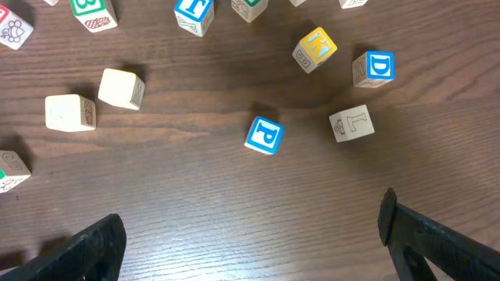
Would the cube at column 70, row 109 be cut away before the middle if you cropped the photo bit by bit from its right side?
no
Which of the yellow block at column 320, row 47 or the cube at column 70, row 109 could be slid left, as the camera sees it, without getting any closer to the other?
the cube
